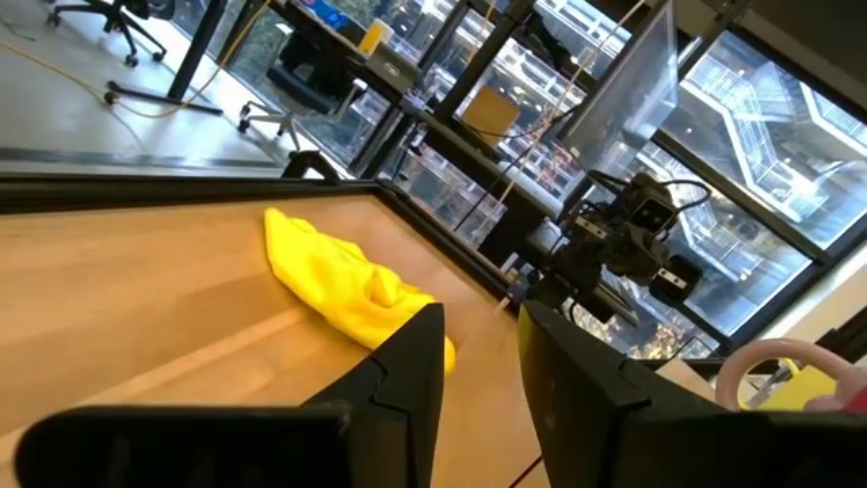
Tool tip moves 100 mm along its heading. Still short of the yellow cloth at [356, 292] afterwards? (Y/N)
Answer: Y
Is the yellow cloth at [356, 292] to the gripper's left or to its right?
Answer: left
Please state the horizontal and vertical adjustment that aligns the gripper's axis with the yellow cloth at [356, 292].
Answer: left 83 mm / down 115 mm
